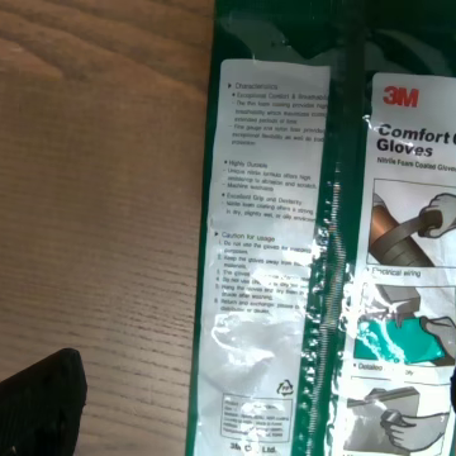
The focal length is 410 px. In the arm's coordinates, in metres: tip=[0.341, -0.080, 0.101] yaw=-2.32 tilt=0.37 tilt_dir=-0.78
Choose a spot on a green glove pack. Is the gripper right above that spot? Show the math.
Green glove pack: at (361, 86)
Where the gripper would land: (260, 282)
Offset right in the picture ≈ 0.043 m
Offset up in the picture ≈ 0.089 m
Picture right, in the arm's axes = (cos(yaw), sin(yaw)) = (cos(-2.32), sin(-2.32)) = (-0.681, -0.732)
Picture up, in the arm's axes = (-sin(yaw), cos(yaw)) = (0.732, -0.681)
Move = offset right · picture right + offset up · picture up = 0.043 · (-0.681, -0.732) + 0.089 · (0.732, -0.681) = (0.036, -0.092) m
New position = tip + move = (0.341, -0.080) + (0.036, -0.092) = (0.377, -0.172) m
Length of the move = √(0.036² + (-0.092)²) = 0.099 m
Lined up (within 0.02 m)? 0.099 ≥ 0.02, so no
